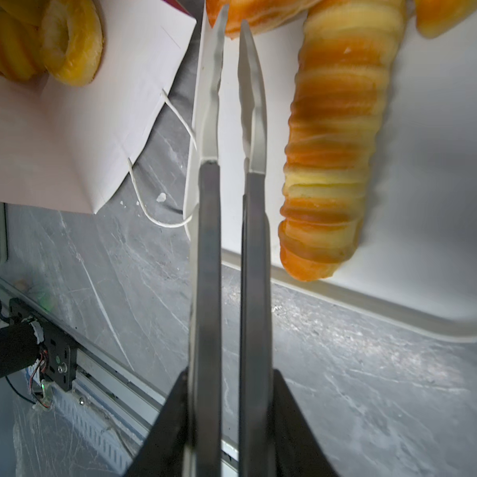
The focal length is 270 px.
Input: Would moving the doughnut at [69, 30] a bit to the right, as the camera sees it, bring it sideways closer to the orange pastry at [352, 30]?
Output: Yes.
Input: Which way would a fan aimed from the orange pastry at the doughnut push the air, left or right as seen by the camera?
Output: Left.
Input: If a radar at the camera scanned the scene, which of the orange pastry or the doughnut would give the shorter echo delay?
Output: The orange pastry.
